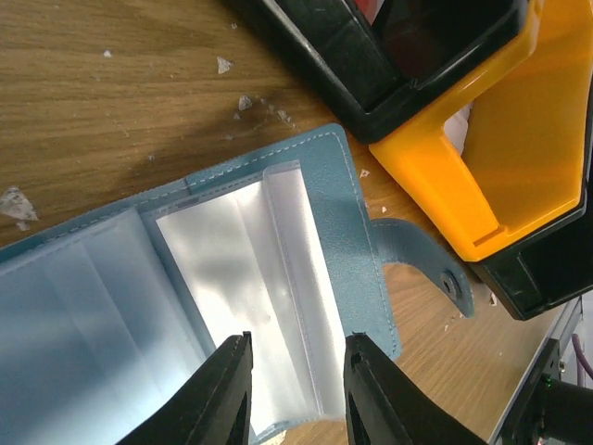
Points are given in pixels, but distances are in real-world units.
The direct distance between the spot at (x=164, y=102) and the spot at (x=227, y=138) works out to 26 mm.
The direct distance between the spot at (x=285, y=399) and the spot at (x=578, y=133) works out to 220 mm.
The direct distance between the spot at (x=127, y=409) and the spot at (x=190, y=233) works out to 52 mm.
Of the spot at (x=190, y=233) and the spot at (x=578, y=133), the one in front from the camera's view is the spot at (x=190, y=233).
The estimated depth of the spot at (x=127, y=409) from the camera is 99 mm.
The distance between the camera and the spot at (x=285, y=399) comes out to 135 mm.
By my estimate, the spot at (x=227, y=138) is 136 mm from the camera.
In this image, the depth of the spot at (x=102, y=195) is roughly 107 mm.
